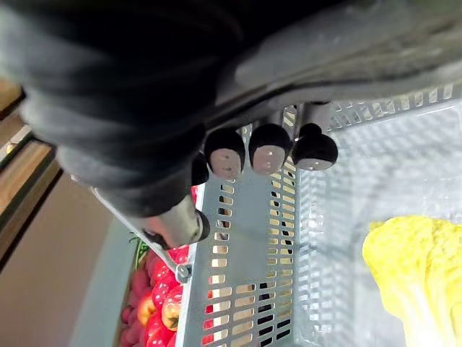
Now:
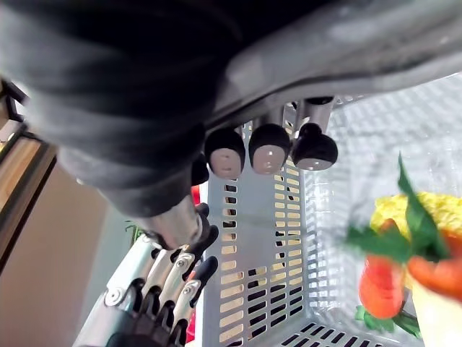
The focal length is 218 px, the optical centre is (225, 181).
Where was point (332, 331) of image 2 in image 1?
out of view
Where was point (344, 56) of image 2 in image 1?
on the gripper
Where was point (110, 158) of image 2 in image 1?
on the gripper
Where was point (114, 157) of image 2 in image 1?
on the gripper
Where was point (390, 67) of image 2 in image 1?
on the gripper
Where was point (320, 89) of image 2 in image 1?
on the gripper
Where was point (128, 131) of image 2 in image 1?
on the gripper
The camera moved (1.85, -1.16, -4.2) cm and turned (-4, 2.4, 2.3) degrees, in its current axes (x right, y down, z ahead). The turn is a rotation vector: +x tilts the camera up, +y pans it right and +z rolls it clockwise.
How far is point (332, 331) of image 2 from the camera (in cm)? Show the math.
In image 1: out of view, so can't triangulate
Estimated depth ≈ 28.0 cm
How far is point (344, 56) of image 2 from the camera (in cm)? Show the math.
In image 1: it moves with the camera, so can't triangulate
Estimated depth ≈ 5.8 cm
